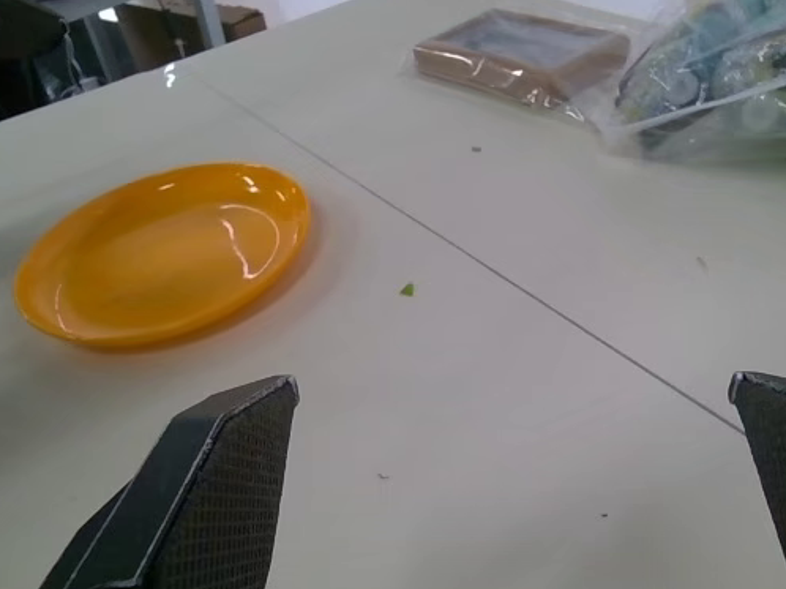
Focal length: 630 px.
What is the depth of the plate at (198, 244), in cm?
39.3
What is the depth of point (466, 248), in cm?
41.1
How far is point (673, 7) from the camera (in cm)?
48.3
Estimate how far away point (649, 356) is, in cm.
32.7
